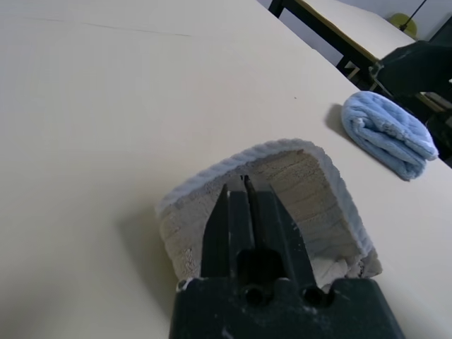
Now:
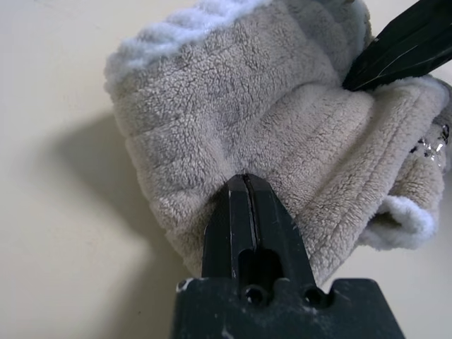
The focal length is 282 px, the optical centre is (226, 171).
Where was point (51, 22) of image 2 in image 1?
[149, 157]
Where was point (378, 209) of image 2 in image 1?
hidden
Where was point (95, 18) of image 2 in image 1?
[172, 159]
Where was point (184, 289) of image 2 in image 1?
on the gripper
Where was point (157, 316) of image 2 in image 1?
out of view
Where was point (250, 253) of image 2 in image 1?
on the gripper
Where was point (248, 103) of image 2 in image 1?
hidden
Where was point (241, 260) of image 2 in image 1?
on the gripper
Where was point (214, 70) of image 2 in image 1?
hidden
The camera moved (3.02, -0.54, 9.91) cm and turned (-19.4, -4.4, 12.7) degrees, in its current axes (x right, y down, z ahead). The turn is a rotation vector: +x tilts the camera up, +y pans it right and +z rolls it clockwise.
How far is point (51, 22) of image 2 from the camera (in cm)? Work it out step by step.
In image 1: (149, 157)
Lens distortion: small
Without the rotation = (149, 157) rotated by (19.4, 4.4, -12.7) degrees = (155, 74)
Shift in x = 155 - 51 = 104 px
Pixels from centre = 155 - 226 = -71 px
Depth = (focal length · move right - pixels from centre · move ahead) / shift = (282 · 3.02 - (-71) · 9.91) / 104 = (851.64 - (-703.61)) / 104 = 1555.25 / 104 = 15.0 cm
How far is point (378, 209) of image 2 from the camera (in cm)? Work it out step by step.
In image 1: hidden, so can't triangulate
Depth ≈ 11.5 cm
